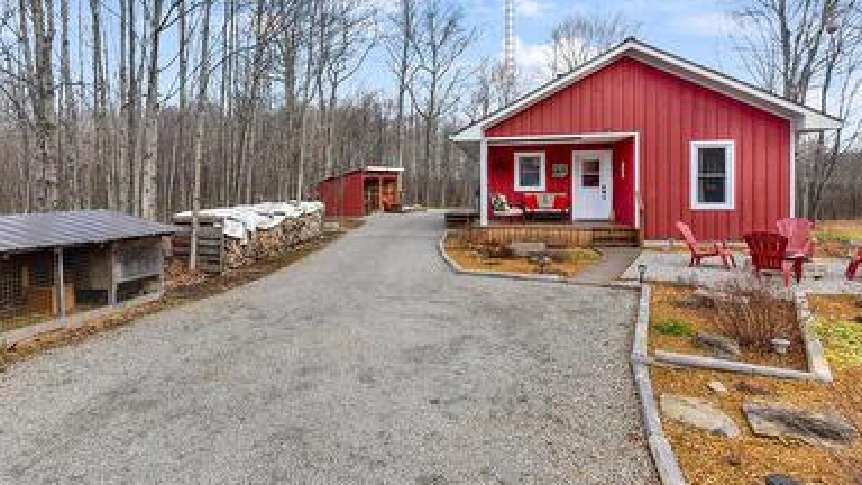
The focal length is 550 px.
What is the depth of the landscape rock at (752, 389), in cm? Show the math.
Endpoints: (734, 386), (772, 390)
Physical size ~ 34.2 cm
Size in the image = sqrt((772 - 734)**2 + (390 - 386)**2) = 38 px
Depth = focal length * physical size / size in the image = 550 * 34.2 / 38 = 495.0 cm
